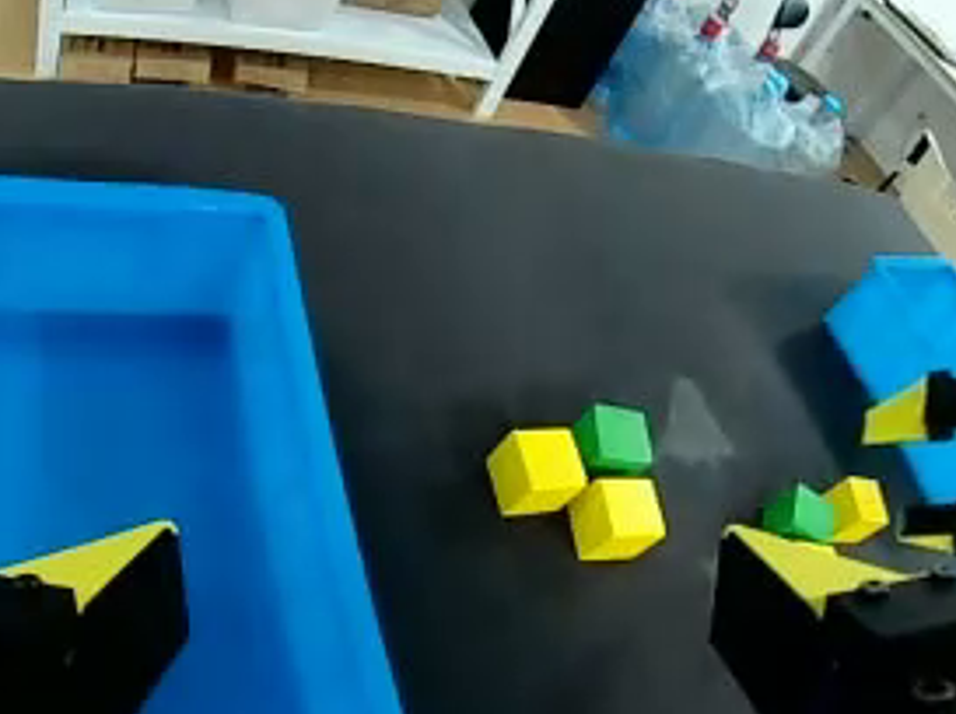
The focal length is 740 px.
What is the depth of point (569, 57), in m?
1.924
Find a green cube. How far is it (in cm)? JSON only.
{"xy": [611, 435], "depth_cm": 34.2}
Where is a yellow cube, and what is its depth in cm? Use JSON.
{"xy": [534, 463], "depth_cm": 31.4}
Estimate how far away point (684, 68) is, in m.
1.838
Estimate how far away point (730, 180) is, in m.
0.646
